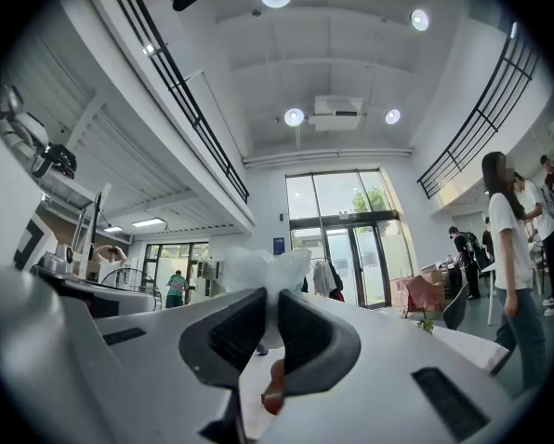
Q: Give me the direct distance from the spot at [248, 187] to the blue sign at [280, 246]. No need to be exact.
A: 225 cm
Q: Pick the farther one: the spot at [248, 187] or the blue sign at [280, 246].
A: the spot at [248, 187]
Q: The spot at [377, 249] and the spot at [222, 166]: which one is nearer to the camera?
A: the spot at [222, 166]
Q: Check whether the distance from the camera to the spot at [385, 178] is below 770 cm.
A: yes
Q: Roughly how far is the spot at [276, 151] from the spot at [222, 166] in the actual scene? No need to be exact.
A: 259 cm
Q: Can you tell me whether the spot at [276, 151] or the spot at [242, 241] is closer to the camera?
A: the spot at [242, 241]
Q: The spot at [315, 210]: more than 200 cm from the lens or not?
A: yes
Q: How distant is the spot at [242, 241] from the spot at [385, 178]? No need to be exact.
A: 524 cm
